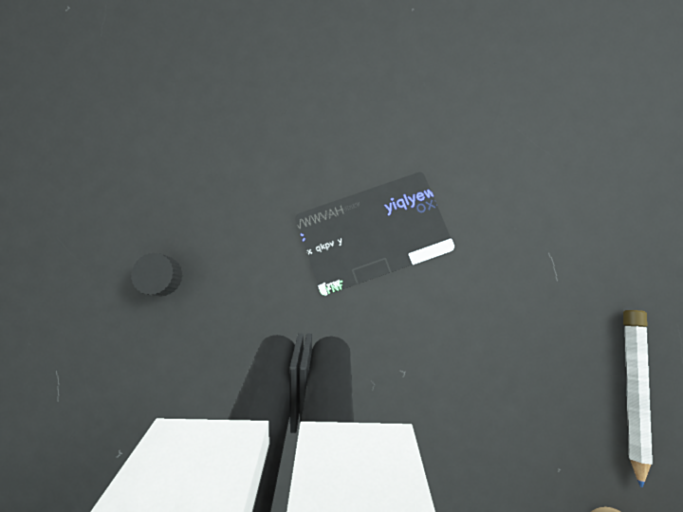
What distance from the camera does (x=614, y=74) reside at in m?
0.25

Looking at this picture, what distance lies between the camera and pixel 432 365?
0.705ft

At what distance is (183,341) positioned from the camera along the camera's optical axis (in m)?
0.22

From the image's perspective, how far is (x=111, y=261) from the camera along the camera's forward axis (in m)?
0.23

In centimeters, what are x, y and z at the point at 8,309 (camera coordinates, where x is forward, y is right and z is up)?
(22.7, -20.3, -3.3)

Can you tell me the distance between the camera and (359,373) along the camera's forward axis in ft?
0.71

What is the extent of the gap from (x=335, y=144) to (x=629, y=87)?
197 millimetres

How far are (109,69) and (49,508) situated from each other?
0.27m

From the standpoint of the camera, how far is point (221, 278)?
227 mm

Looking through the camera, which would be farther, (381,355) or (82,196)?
(82,196)

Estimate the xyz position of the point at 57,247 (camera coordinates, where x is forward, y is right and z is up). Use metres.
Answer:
(0.233, -0.178, 0.005)

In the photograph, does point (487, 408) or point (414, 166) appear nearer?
point (487, 408)

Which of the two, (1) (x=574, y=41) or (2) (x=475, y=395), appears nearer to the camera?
(2) (x=475, y=395)

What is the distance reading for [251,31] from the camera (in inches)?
10.17

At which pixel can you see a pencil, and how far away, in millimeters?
(637, 393), 201 millimeters

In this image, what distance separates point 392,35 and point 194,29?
0.450ft

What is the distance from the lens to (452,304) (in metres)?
0.22
